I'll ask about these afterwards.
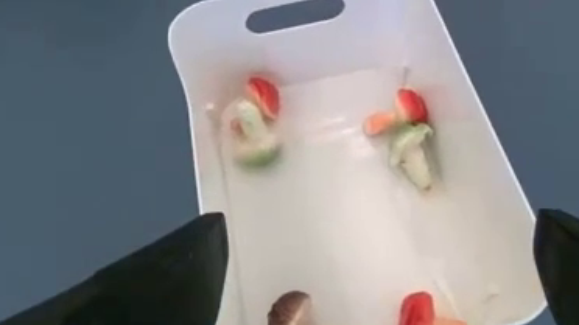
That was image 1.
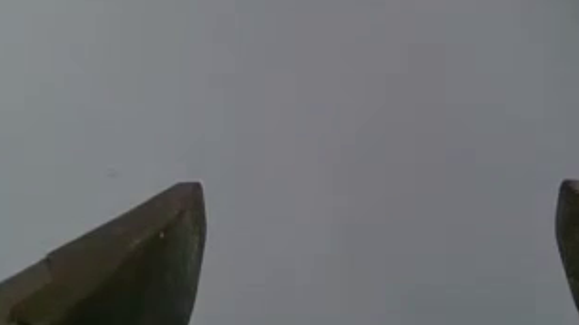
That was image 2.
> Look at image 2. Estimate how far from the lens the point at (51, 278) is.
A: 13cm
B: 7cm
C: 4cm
B: 7cm
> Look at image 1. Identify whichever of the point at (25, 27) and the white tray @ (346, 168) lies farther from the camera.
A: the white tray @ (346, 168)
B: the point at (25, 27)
B: the point at (25, 27)
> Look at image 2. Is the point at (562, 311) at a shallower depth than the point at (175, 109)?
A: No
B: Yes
B: Yes
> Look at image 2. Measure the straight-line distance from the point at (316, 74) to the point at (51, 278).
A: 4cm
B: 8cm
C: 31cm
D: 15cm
D: 15cm
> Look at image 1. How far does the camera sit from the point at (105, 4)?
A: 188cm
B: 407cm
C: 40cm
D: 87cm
C: 40cm
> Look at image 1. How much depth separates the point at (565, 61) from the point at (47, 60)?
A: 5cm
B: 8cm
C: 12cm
A: 5cm
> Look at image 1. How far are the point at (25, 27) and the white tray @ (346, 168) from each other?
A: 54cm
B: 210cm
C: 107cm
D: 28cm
D: 28cm
